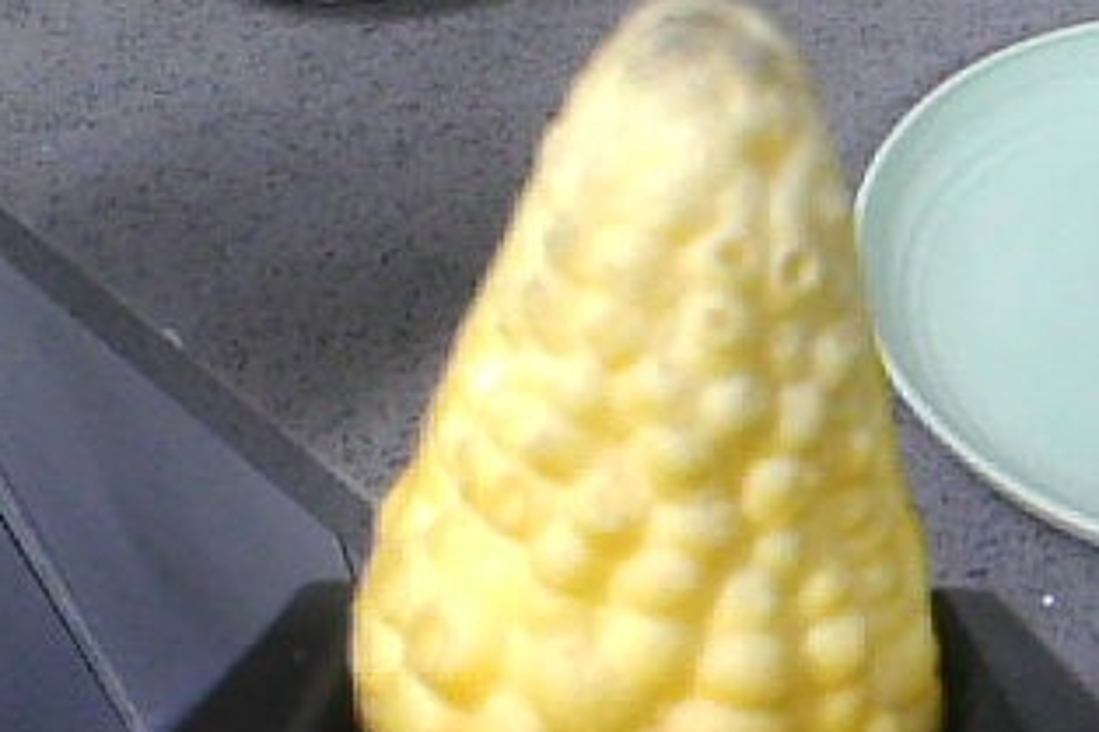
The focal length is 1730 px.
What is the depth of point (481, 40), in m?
0.591
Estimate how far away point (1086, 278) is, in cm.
48.1
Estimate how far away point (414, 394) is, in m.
0.487
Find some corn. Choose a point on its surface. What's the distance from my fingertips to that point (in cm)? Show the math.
Where the fingertips would meet: at (659, 706), depth ≈ 12.0 cm
Corn: at (645, 653), depth ≈ 9.1 cm
Ahead = object depth - fingertip depth = 9.1 - 12.0 = -2.9 cm
Right of the fingertips ≈ -0.1 cm
Down from the fingertips ≈ -1.0 cm
Total distance = sqrt(ahead^2 + right^2 + down^2) = sqrt((-2.9)^2 + (-0.1)^2 + (-1.0)^2) = 3.1 cm
